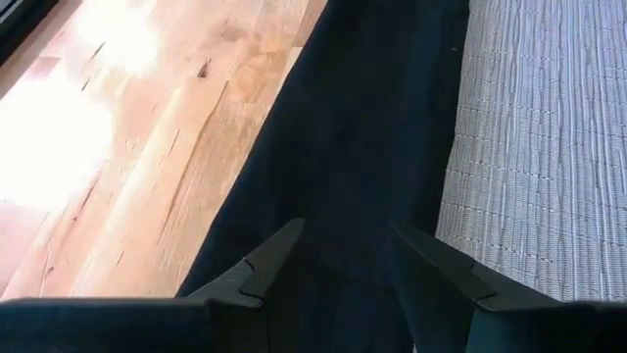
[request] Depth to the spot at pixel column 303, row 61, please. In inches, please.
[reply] Maybe 10.4 in.
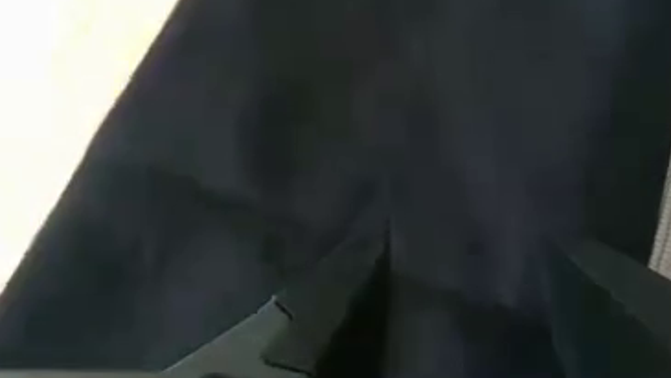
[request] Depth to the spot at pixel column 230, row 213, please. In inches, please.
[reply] Maybe 5.7 in.
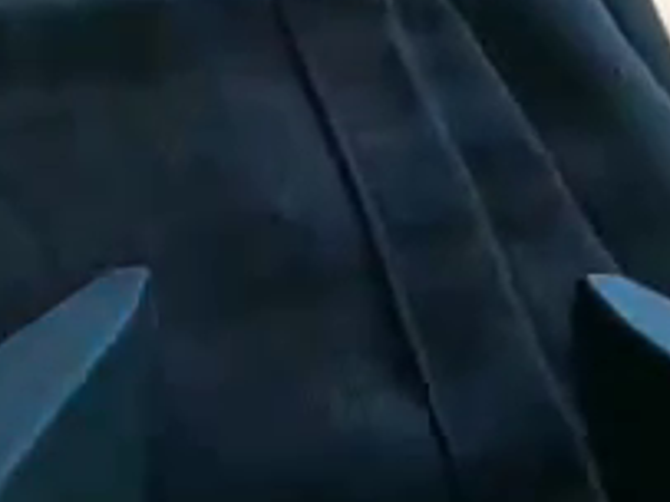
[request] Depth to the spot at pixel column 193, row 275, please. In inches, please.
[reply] Maybe 5.3 in.
